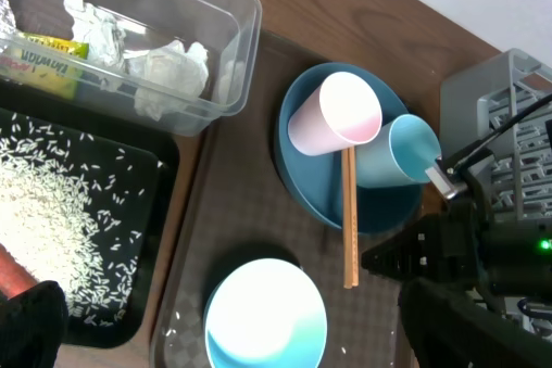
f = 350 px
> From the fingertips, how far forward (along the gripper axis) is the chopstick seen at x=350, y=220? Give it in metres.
0.24 metres from the fingertips.
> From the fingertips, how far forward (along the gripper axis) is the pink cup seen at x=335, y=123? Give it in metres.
0.27 metres from the fingertips.
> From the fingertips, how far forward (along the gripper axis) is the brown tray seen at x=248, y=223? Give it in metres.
0.25 metres from the fingertips.
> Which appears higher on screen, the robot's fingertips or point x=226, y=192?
Point x=226, y=192 is higher in the image.
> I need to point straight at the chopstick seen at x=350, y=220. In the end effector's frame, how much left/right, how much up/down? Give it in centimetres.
In the tool frame, pointing the fingers straight at the chopstick seen at x=350, y=220 calls for a shift of 12 centimetres right and 13 centimetres down.
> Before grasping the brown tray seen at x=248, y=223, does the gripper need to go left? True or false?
false
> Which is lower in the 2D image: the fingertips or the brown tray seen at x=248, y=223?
The fingertips are lower in the 2D image.
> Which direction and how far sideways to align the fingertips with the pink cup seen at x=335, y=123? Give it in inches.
My estimate is 4 inches right.
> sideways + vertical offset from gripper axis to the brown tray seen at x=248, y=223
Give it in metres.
Move the gripper 0.02 metres right and 0.14 metres down.
